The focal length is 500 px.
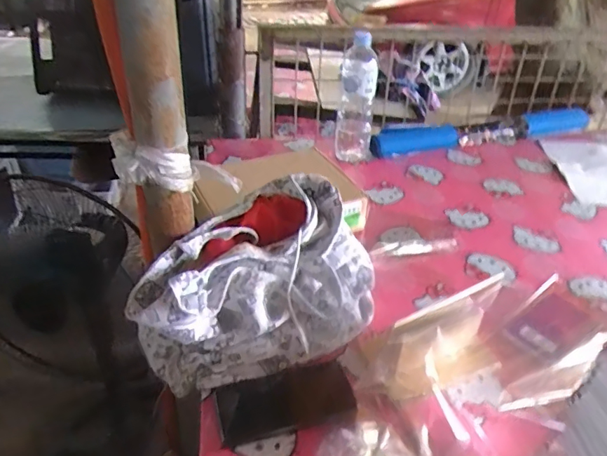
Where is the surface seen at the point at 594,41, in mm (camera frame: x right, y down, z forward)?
(700, -447, 1205)

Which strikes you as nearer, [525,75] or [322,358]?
[322,358]

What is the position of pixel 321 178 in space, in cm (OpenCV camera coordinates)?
(2.5, -6.9, 69.9)

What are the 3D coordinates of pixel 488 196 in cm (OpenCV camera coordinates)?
(37.6, -6.3, 101.6)

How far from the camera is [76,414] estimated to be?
1481 mm

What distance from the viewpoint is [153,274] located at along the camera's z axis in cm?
60.0

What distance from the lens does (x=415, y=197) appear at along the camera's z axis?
102.8cm

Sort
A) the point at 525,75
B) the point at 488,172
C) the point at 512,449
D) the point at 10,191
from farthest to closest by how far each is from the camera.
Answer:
1. the point at 10,191
2. the point at 525,75
3. the point at 488,172
4. the point at 512,449

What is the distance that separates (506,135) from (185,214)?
91.0 centimetres

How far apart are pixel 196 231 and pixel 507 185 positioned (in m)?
0.709

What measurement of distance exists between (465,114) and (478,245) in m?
0.542

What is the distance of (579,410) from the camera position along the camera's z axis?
0.482m

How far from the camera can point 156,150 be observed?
55.8cm

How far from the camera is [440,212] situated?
965mm

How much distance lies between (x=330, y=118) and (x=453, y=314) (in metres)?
0.842

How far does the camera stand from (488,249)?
0.870 m

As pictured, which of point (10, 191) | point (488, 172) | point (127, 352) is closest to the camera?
point (488, 172)

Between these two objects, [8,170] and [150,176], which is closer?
[150,176]

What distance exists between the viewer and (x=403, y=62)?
1459 mm

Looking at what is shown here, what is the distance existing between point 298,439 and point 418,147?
791mm

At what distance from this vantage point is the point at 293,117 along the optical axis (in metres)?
1.292

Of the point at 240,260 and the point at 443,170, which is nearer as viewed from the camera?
the point at 240,260

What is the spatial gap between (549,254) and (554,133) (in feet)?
1.805
